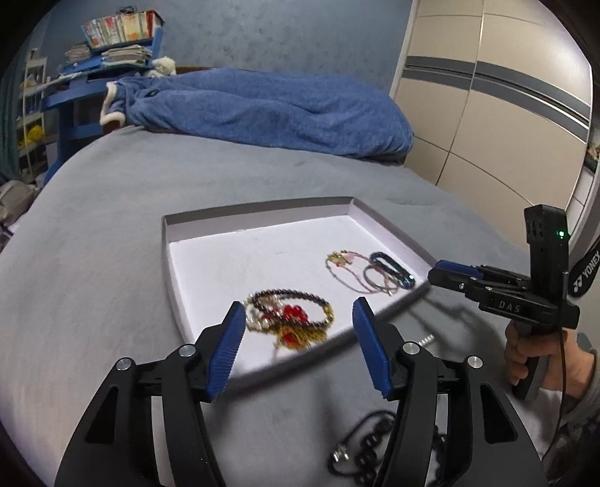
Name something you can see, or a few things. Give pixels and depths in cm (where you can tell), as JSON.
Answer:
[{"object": "blue beaded bracelet", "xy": [392, 268]}, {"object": "black chain", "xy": [369, 446]}, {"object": "shallow white tray", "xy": [210, 255], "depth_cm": 24.0}, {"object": "blue blanket", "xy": [270, 109], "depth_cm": 79.9}]

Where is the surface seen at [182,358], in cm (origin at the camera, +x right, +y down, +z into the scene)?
(-4.1, 3.9, 6.7)

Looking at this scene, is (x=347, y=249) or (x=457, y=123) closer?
(x=347, y=249)

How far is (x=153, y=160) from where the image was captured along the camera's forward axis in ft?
1.484

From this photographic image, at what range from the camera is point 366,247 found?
321 millimetres

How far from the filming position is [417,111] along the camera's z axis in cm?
145.1

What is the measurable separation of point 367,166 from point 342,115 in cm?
29.0

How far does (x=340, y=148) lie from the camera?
0.900 m

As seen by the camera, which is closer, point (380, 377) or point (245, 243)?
point (380, 377)

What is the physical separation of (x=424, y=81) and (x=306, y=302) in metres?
2.040

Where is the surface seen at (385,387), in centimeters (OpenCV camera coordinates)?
(2.9, 4.7, 6.3)

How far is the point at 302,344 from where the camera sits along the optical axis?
0.172m

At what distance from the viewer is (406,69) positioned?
1441 millimetres

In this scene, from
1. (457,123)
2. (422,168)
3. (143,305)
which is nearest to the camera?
(143,305)

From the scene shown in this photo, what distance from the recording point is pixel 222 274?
0.730 feet

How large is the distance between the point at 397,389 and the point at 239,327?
7.6 centimetres

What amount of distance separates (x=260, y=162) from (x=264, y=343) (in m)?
0.504

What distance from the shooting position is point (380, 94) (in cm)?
96.0
